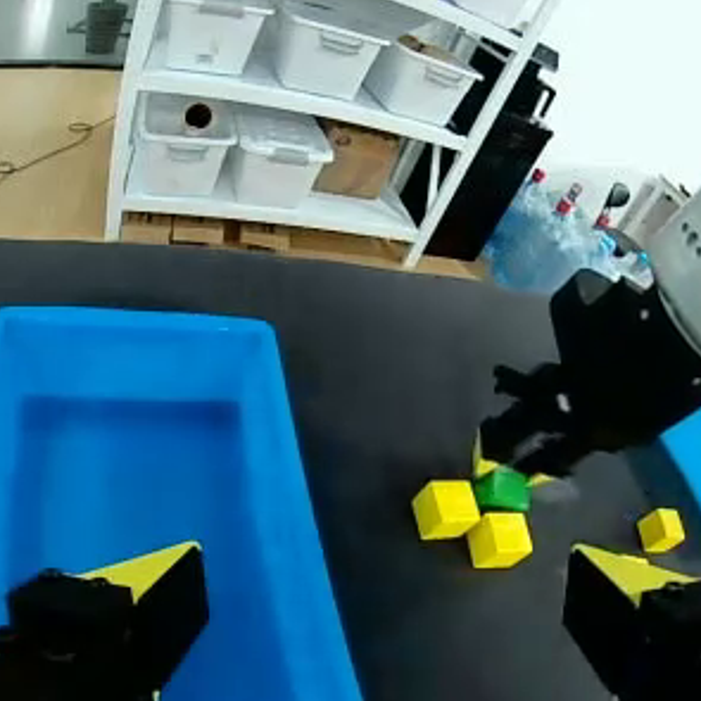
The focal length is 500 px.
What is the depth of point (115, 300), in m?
0.346
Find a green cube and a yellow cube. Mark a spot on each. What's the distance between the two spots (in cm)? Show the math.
Green cube: at (500, 490), depth ≈ 34.0 cm
Yellow cube: at (443, 507), depth ≈ 31.2 cm
Gap across the image ≈ 4.4 cm
Depth gap = 34.0 - 31.2 = 2.8 cm
Total distance = √(gap across the image² + depth gap²) = √(4.4² + 2.8²) = 5.2 cm
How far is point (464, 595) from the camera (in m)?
0.305
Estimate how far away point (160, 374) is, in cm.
29.0
